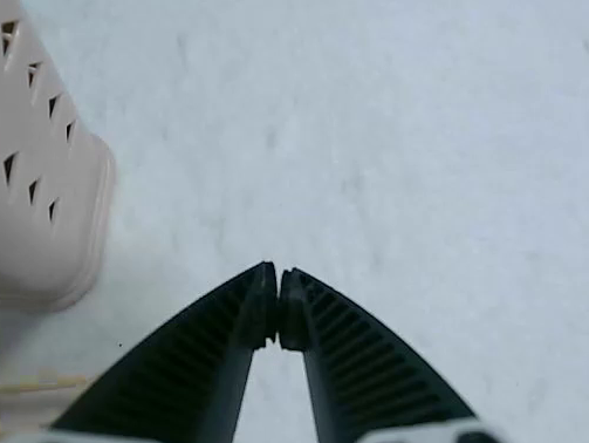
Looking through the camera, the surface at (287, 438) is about 19.7 cm away.
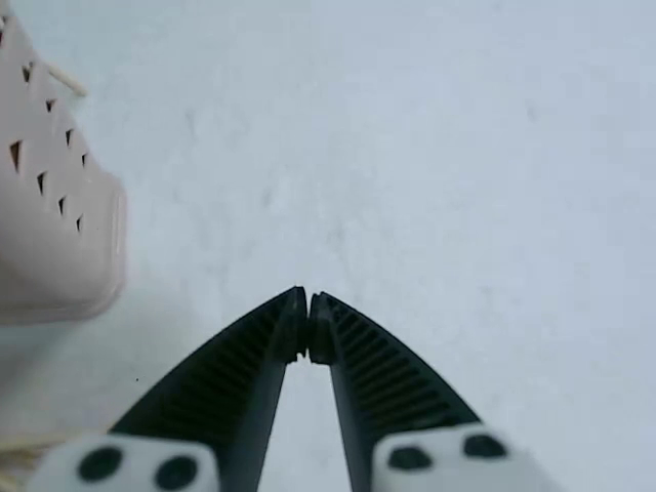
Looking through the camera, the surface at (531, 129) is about 29.1 cm away.
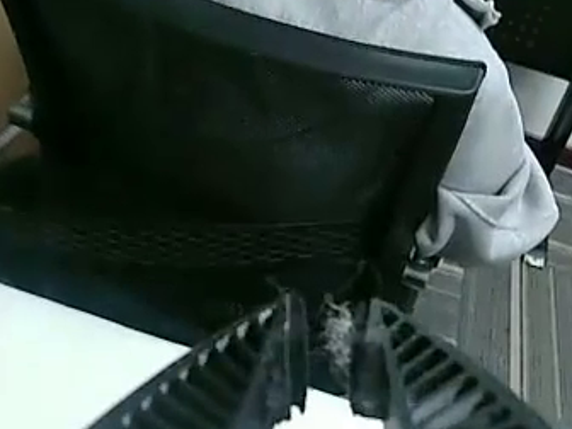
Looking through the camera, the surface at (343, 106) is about 60.7 cm away.
